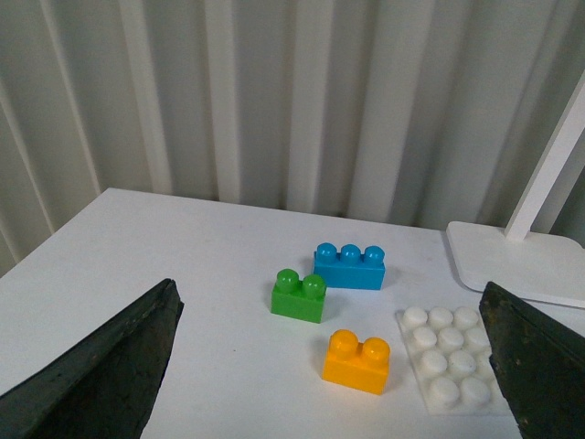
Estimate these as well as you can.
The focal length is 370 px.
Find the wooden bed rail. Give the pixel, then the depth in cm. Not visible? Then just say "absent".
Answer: absent
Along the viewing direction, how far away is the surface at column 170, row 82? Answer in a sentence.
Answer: I'd say 62.9 centimeters.
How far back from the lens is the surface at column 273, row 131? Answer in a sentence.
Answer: I'd estimate 66.4 centimeters.
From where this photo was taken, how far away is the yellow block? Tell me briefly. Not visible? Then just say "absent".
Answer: Around 36.3 centimeters.
